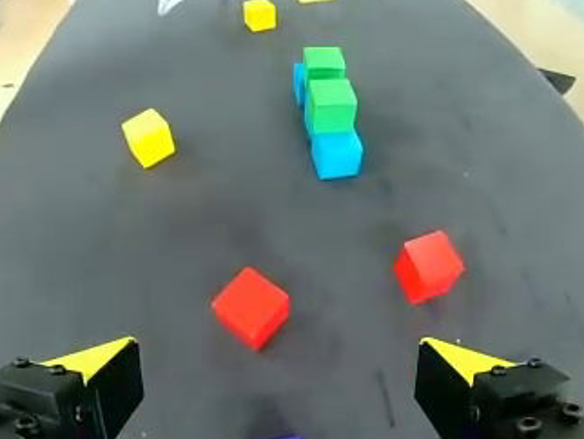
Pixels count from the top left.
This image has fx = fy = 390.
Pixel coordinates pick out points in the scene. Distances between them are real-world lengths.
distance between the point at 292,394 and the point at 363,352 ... 4.8 cm.
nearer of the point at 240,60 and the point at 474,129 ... The point at 474,129.
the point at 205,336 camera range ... 21.8 cm.
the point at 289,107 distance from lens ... 33.9 cm.
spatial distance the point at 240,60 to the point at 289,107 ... 10.1 cm.
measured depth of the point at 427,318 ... 22.6 cm.
